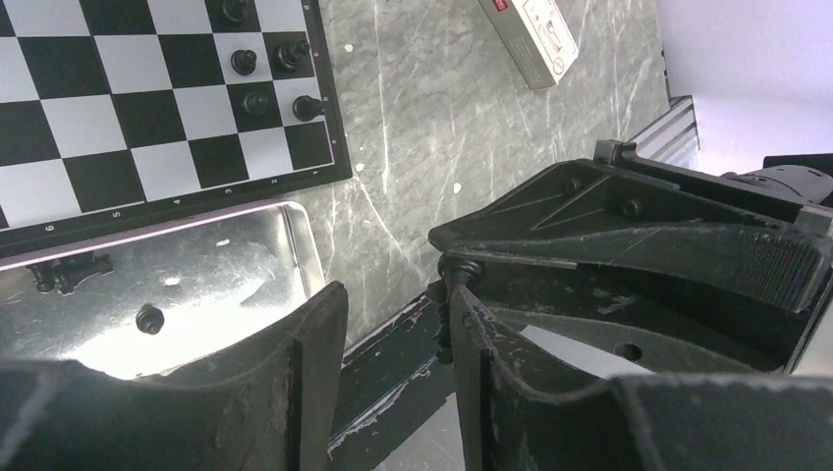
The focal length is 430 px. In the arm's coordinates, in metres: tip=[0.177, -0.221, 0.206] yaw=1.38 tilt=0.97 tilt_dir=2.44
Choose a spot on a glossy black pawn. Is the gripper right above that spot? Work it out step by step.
Glossy black pawn: pixel (307, 107)
Where the gripper would land: (252, 241)
Error right in the picture ~ 0.034 m
Error up in the picture ~ 0.096 m
Picture right, in the arm's axes = (cos(yaw), sin(yaw)) = (cos(1.38), sin(1.38)) = (0.190, 0.982)
Picture up, in the arm's axes = (-sin(yaw), cos(yaw)) = (-0.982, 0.190)
Move = error right * picture right + error up * picture up = 0.034 * (0.190, 0.982) + 0.096 * (-0.982, 0.190) = (-0.088, 0.052) m
Goal = tip + move = (0.177, -0.221) + (-0.088, 0.052) = (0.089, -0.169) m
Distance to move = sqrt((-0.088)**2 + 0.052**2) = 0.102 m
Lined up (within 0.02 m)? 0.102 >= 0.02, so no
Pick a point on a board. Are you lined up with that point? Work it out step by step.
Board: pixel (137, 146)
Where the gripper would land: (252, 241)
Error right in the picture ~ -0.070 m
Error up in the picture ~ 0.062 m
Picture right, in the arm's axes = (cos(yaw), sin(yaw)) = (cos(1.38), sin(1.38)) = (0.190, 0.982)
Picture up, in the arm's axes = (-sin(yaw), cos(yaw)) = (-0.982, 0.190)
Move = error right * picture right + error up * picture up = -0.070 * (0.190, 0.982) + 0.062 * (-0.982, 0.190) = (-0.074, -0.057) m
Goal = tip + move = (0.177, -0.221) + (-0.074, -0.057) = (0.103, -0.278) m
Distance to move = sqrt((-0.074)**2 + (-0.057)**2) = 0.093 m
Lined up (within 0.02 m)? 0.093 >= 0.02, so no
